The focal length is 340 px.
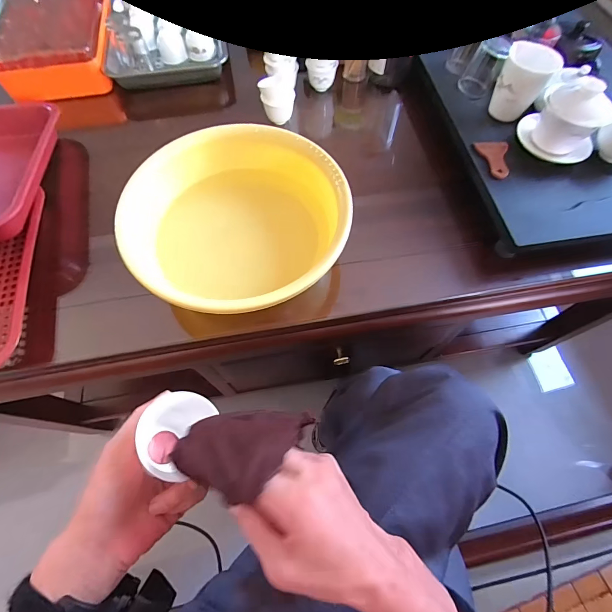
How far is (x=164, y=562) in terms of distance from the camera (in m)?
0.848

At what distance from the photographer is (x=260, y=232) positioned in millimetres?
526

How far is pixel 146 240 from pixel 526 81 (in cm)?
58.5

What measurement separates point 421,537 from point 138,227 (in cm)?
48.1

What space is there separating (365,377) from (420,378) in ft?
0.326

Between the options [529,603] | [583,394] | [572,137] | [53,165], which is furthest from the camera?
[583,394]

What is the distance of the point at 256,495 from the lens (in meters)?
0.220

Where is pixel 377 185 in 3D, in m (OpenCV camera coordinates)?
(0.181, -0.302, 0.852)

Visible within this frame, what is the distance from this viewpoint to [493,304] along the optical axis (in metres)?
0.546

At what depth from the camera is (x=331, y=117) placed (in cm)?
70.7

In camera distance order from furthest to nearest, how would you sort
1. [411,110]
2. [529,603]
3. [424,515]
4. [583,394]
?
[583,394], [411,110], [529,603], [424,515]

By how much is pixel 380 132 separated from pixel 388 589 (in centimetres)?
79.7

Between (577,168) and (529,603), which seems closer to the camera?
(529,603)

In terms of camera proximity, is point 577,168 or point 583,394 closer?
point 577,168

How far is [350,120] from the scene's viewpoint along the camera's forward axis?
0.747 meters

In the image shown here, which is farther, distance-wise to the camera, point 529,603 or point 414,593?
point 529,603

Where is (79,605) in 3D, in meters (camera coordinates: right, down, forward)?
(-0.167, 0.220, 0.249)

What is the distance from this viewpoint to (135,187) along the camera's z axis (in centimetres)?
45.3

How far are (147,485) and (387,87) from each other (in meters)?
0.781

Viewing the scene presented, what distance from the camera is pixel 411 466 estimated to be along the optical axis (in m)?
0.333

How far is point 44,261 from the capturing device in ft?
1.711

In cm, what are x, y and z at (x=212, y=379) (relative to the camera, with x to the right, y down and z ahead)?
(-18.0, 14.2, 65.5)

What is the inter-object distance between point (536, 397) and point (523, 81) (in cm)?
87.2
